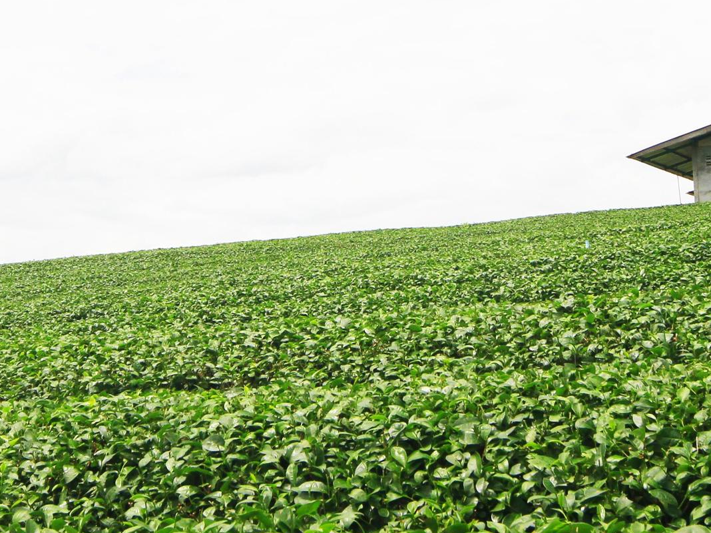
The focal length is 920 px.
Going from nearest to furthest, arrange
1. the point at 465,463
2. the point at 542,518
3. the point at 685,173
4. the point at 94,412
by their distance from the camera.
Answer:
the point at 542,518
the point at 465,463
the point at 94,412
the point at 685,173

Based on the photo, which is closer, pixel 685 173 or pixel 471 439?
pixel 471 439

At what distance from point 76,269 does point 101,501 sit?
26917mm

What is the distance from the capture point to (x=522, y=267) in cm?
1701

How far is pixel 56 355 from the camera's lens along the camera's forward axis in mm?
12612

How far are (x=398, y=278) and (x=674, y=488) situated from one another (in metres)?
11.9

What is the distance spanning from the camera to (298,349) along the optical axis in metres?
11.4

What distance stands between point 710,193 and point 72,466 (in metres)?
35.7

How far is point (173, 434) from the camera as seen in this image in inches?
295

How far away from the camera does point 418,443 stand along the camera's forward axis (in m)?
6.65

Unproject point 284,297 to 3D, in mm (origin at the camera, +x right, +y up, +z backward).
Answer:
(-1353, -529, -17804)

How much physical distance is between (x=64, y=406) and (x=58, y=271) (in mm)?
25543

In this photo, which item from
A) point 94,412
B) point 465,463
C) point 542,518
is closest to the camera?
point 542,518

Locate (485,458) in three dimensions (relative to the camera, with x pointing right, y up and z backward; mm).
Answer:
(853, -1234, -6314)

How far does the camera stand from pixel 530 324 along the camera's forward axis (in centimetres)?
1037

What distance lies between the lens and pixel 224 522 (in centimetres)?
592

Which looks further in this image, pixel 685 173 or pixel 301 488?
pixel 685 173

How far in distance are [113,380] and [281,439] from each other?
15.9 ft

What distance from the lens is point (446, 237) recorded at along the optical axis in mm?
29356

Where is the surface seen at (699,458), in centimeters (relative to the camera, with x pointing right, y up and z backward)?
(207, -113, -580)

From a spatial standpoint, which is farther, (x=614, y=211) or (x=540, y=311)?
(x=614, y=211)

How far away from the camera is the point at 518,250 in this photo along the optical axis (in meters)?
20.2

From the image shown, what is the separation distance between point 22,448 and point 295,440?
8.54 feet
